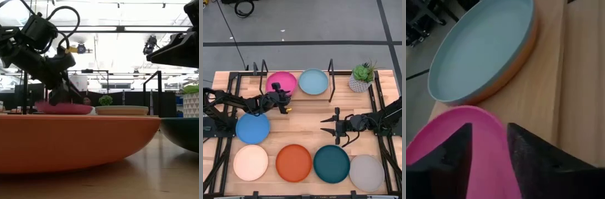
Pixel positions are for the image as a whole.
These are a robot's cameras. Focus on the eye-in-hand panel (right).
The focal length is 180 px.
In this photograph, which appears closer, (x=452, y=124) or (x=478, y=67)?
(x=452, y=124)

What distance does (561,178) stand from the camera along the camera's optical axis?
5.6cm

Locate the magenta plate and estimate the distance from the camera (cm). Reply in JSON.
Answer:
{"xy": [487, 145], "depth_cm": 17.3}

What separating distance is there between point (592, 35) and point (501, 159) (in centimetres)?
17.7

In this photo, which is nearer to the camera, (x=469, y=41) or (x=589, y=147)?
(x=589, y=147)

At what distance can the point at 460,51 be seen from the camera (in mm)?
290

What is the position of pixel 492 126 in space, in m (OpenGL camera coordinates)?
(-0.013, -0.026, -0.173)

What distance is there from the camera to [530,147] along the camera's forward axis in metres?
0.08

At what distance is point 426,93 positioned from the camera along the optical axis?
232.2cm

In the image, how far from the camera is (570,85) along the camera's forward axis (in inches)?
8.18

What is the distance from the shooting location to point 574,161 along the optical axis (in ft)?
0.22

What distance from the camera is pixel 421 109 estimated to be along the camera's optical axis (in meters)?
2.20

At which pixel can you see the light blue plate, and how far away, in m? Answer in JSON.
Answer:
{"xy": [484, 47], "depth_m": 0.264}

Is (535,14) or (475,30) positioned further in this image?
(475,30)

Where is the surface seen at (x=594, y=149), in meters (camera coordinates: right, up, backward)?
(0.075, -0.043, -0.166)

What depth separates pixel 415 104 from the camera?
237.0cm

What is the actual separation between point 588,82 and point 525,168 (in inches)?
5.80

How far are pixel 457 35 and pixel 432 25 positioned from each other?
151.02 inches

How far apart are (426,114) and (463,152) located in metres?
2.22
